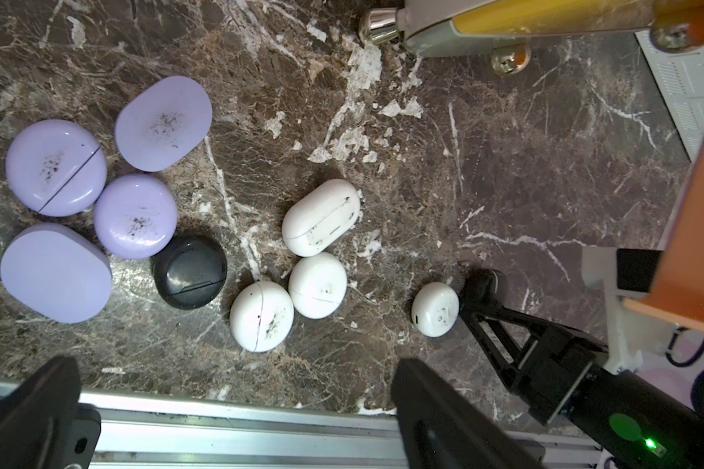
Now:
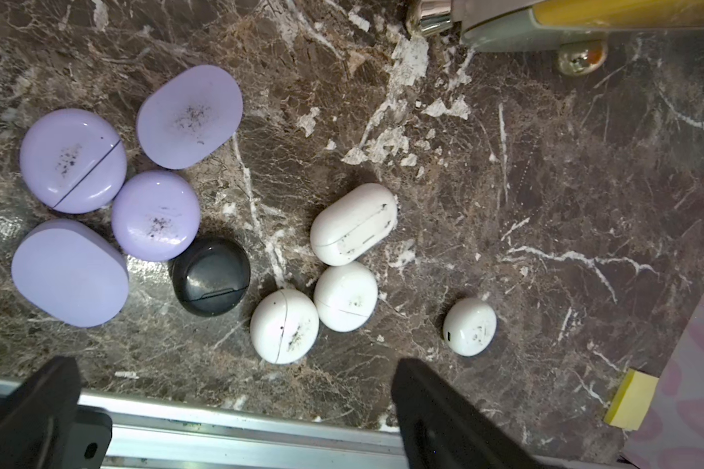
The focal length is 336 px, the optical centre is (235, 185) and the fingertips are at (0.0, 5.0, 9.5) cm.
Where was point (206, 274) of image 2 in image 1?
[185, 269]
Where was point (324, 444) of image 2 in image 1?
[306, 429]
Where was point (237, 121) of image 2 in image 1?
[207, 125]
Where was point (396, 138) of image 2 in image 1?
[357, 137]
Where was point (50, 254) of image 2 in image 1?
[37, 256]
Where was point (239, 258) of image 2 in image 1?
[216, 254]
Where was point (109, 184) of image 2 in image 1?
[90, 188]
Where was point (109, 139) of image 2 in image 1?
[90, 146]
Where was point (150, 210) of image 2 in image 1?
[130, 211]
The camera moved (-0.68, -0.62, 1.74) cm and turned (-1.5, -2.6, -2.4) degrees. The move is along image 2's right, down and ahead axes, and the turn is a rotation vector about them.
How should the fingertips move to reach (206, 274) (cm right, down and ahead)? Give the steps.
In image 1: (185, 269)
Lens distortion: small
Corrected for the turn = (185, 269) rotated by (1.5, 2.6, 2.4) degrees = (198, 257)
Disparity in y = 257 - 274 = -17 px
Pixels from centre = 257 - 185 = 72 px
Depth = (focal length * move down - pixels from centre * move ahead) / disparity = (336 * (-0.62) - 72 * 1.74) / (-17) = (-208.32 - 125.28) / (-17) = -333.6 / (-17) = 19.6 cm
Right of the camera ~ -1.7 cm
Down from the camera ~ 4.9 cm
Offset = (right, down, depth) - fingertips = (-1.7, 4.9, 19.6) - (0.0, 5.0, 9.5) = (-1.7, -0.1, 10.1) cm
Between the fingers? no
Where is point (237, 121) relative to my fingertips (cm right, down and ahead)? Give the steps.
In image 1: (207, 125)
Lens distortion: small
Corrected for the turn = (207, 125) rotated by (1.5, 2.6, 2.4) degrees = (225, 115)
Disparity in x = 225 - 237 = -12 px
Pixels from centre = 225 - 235 = -10 px
Depth = (focal length * move right - pixels from centre * move ahead) / disparity = (336 * (-0.68) - (-10) * 1.74) / (-12) = (-228.48 - (-17.4)) / (-12) = -211.08 / (-12) = 17.6 cm
Right of the camera ~ 0.1 cm
Down from the camera ~ -3.1 cm
Offset = (right, down, depth) - fingertips = (0.1, -3.1, 17.6) - (0.0, 5.0, 9.5) = (0.1, -8.1, 8.1) cm
Between the fingers? no
